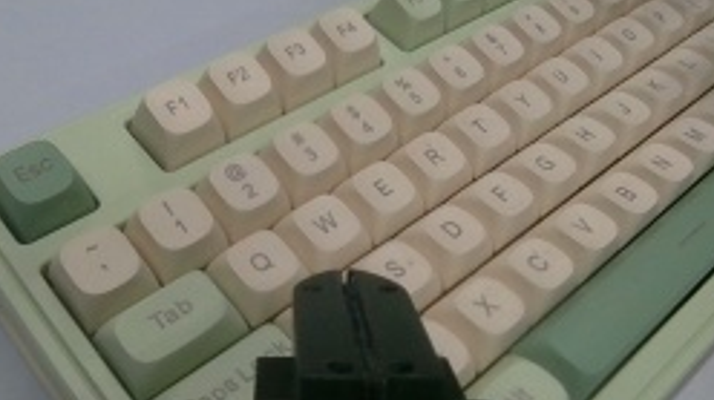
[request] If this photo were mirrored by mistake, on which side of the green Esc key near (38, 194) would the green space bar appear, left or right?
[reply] Left.
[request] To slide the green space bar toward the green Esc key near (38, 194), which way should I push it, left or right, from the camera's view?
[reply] Left.
